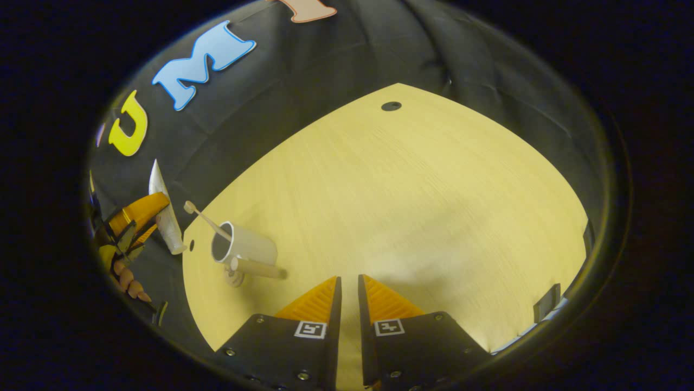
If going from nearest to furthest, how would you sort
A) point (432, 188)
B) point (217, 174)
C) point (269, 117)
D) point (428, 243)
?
1. point (428, 243)
2. point (432, 188)
3. point (269, 117)
4. point (217, 174)

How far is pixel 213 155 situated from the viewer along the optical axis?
463mm

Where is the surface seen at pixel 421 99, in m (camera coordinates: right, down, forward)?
(0.214, -0.346, 0.358)

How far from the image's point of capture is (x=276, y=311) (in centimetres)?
23.7

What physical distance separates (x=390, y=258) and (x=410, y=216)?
6.8 centimetres

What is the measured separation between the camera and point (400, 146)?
30.0cm

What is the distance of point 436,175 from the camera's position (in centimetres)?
24.3

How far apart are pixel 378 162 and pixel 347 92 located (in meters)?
0.378

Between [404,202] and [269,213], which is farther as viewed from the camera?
[269,213]

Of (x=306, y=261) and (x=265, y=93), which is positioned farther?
(x=265, y=93)

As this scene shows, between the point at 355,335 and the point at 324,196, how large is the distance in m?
0.257

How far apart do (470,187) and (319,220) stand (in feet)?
0.805

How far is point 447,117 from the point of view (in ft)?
0.956

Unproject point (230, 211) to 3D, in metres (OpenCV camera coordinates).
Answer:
(-0.319, -0.004, 0.439)

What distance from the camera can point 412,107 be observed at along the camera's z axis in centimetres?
34.8

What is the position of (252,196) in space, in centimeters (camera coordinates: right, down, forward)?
(-23.2, -4.6, 41.9)

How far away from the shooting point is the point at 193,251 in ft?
1.476

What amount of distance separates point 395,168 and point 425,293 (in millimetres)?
219

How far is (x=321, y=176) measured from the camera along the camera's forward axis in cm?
34.3

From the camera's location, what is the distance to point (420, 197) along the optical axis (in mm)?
237

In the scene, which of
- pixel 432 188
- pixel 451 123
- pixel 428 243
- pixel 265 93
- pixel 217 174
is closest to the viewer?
pixel 428 243

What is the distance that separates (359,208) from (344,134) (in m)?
0.236

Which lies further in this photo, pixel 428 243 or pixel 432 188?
pixel 432 188
